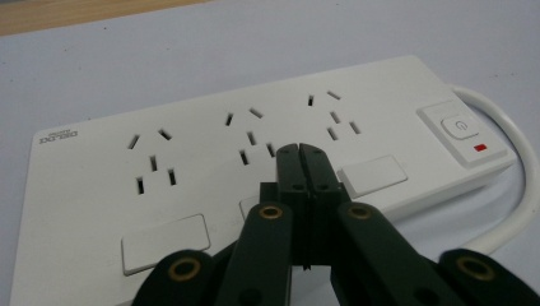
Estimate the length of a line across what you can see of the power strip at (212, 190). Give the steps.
Physical size ≈ 20.9 cm
Endpoints: (21, 230), (491, 132)
Size in the image = √((491 - 21)² + (230 - 132)²) = 480 px
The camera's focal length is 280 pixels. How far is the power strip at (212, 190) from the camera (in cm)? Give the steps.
Depth = focal length · physical size / size in the image = 280 · 20.9 / 480 = 12.2 cm
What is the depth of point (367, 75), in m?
0.159
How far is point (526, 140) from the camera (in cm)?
16.2
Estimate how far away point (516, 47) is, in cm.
23.3
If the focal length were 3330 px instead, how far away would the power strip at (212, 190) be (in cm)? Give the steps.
Depth = focal length · physical size / size in the image = 3330 · 20.9 / 480 = 145.0 cm
